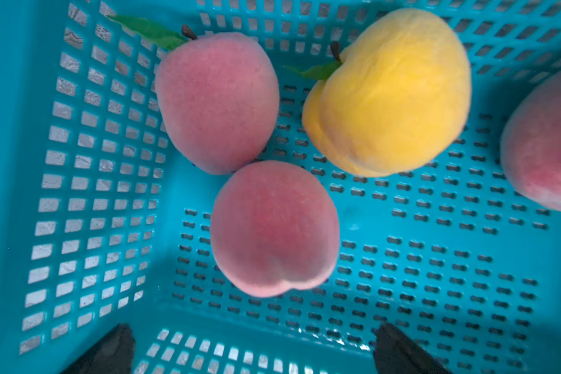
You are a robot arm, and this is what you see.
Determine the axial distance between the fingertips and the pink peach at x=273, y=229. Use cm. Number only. 3
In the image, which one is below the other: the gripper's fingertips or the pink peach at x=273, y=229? The gripper's fingertips
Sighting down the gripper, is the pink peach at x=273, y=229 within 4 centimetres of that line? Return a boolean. True
